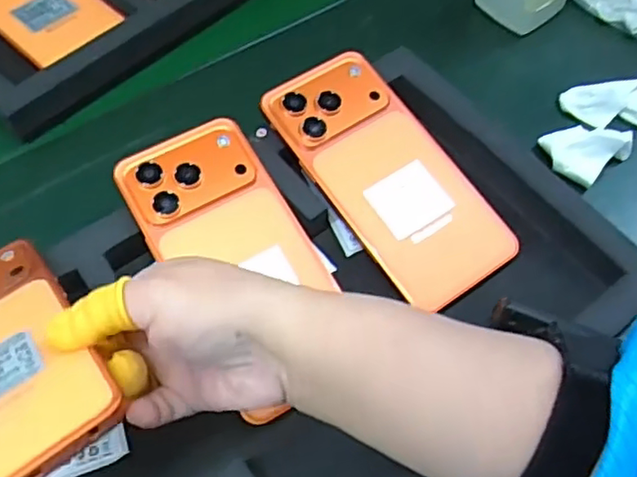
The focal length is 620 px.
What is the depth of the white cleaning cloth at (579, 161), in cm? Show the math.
Edges: (537, 143), (631, 153)
Real size across the line of sight ≈ 6.0 cm
Size in pixels = √((631 − 537)² + (153 − 143)²) = 95 px
Distance = focal length × real size / size in pixels = 620 × 6.0 / 95 = 39.2 cm
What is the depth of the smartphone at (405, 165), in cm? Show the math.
Edges: (306, 71), (476, 285)
Real size across the line of sight ≈ 15.9 cm
Size in pixels = √((476 − 306)² + (285 − 71)²) = 273 px
Distance = focal length × real size / size in pixels = 620 × 15.9 / 273 = 36.1 cm
